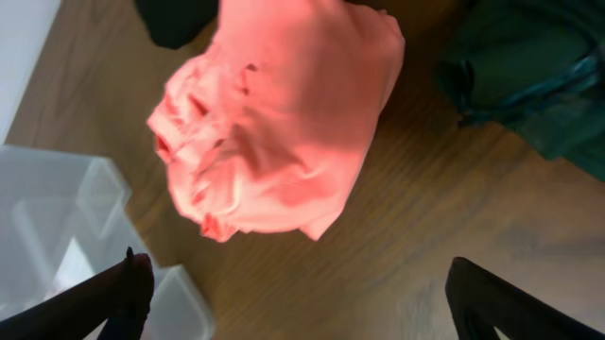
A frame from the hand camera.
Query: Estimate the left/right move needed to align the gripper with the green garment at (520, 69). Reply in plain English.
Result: The sideways correction needed to align the end effector with the green garment at (520, 69) is 9.2 cm right.
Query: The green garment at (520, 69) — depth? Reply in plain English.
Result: The depth at the green garment at (520, 69) is 12.7 cm.
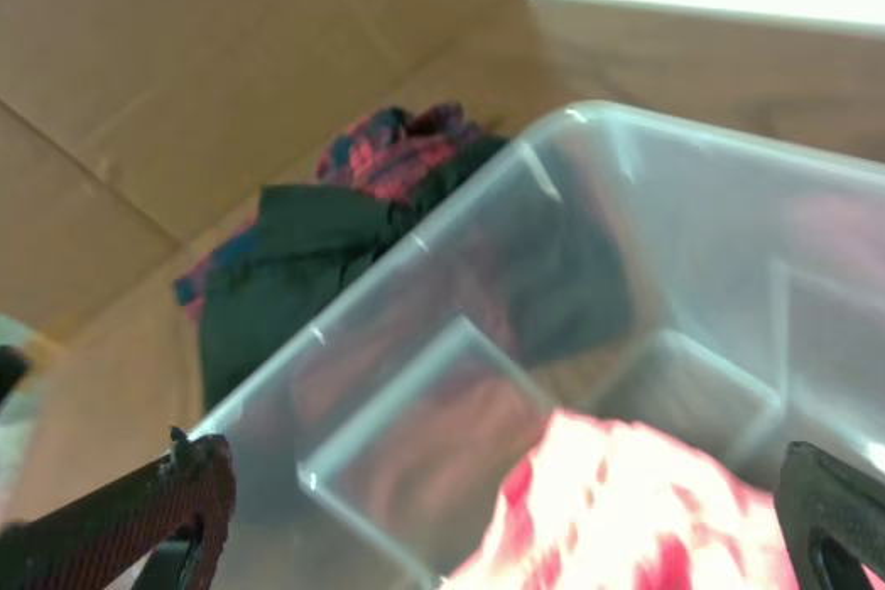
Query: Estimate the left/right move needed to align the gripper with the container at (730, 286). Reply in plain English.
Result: The sideways correction needed to align the end effector with the container at (730, 286) is 8.3 cm right.
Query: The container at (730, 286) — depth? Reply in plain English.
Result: The depth at the container at (730, 286) is 20.4 cm.
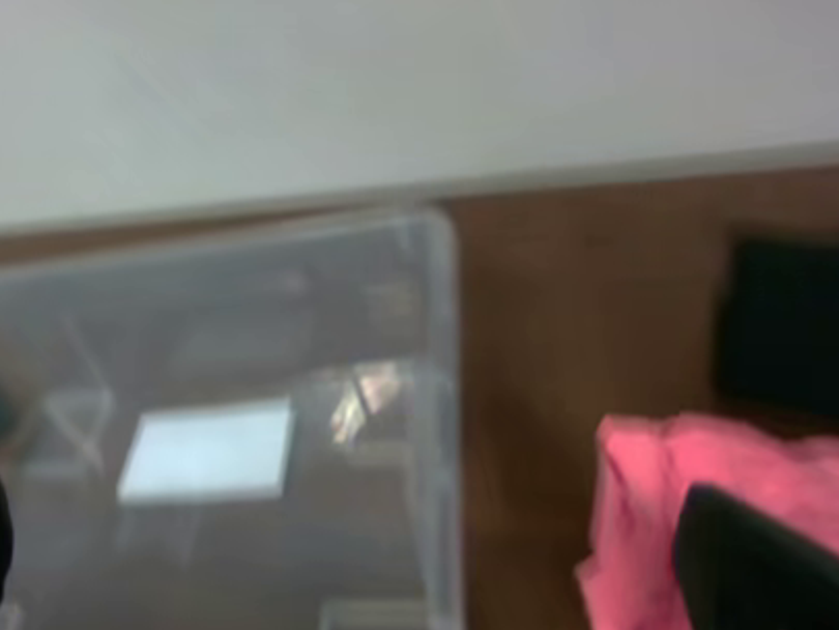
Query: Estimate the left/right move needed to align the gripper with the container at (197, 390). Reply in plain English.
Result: The sideways correction needed to align the end effector with the container at (197, 390) is 11.2 cm left.
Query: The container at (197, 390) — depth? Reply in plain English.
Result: The depth at the container at (197, 390) is 51.1 cm.
